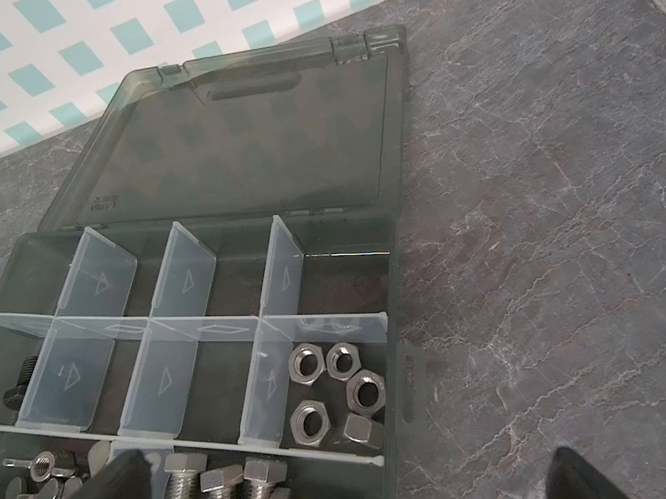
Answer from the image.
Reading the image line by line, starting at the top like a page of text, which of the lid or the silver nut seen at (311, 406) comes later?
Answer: the silver nut
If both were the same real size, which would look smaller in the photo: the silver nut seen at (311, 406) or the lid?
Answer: the lid
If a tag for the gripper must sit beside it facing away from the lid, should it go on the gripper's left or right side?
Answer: right
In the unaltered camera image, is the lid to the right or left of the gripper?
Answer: left
